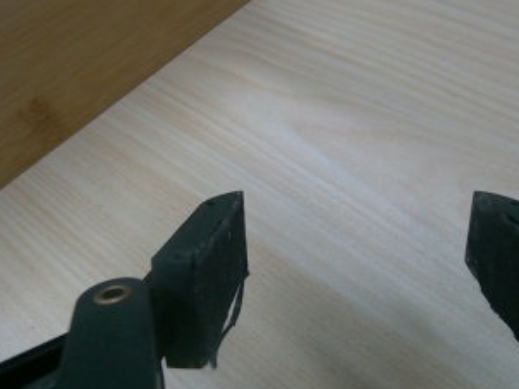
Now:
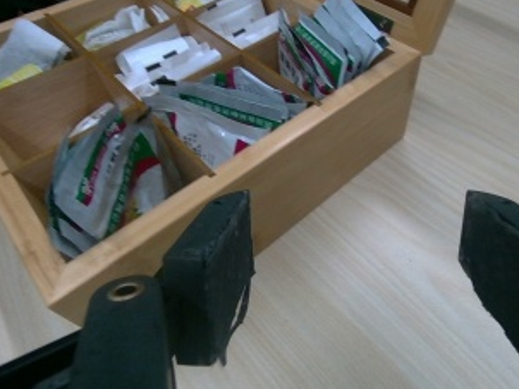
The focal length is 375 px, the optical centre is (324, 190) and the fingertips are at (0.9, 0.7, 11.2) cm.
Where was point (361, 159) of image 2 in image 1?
[208, 17]
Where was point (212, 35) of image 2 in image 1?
out of view
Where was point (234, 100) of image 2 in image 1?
out of view
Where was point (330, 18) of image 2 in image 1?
out of view
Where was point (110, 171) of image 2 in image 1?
out of view
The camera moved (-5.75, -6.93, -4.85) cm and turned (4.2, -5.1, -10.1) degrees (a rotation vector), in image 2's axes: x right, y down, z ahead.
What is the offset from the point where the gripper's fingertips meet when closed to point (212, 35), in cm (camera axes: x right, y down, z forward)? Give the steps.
Same point in image 1: out of view, so can't triangulate
Depth ≈ 24.7 cm
Right of the camera = (x - centre x) * depth / focal length = (212 - 324) * 24.7 / 375 = -7.4 cm
Down from the camera = (y - centre y) * depth / focal length = (35 - 190) * 24.7 / 375 = -10.2 cm
Offset = (right, down, depth) - fingertips = (-7.4, -10.2, 24.7) - (0.9, 0.7, 11.2) = (-8.3, -10.9, 13.5) cm
Between the fingers? no
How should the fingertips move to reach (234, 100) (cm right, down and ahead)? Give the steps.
Same point in image 1: out of view, so can't triangulate
Depth ≈ 19.9 cm
Right of the camera = (x - centre x) * depth / focal length = (234 - 324) * 19.9 / 375 = -4.8 cm
Down from the camera = (y - centre y) * depth / focal length = (100 - 190) * 19.9 / 375 = -4.8 cm
Offset = (right, down, depth) - fingertips = (-4.8, -4.8, 19.9) - (0.9, 0.7, 11.2) = (-5.7, -5.5, 8.7) cm
Between the fingers? no
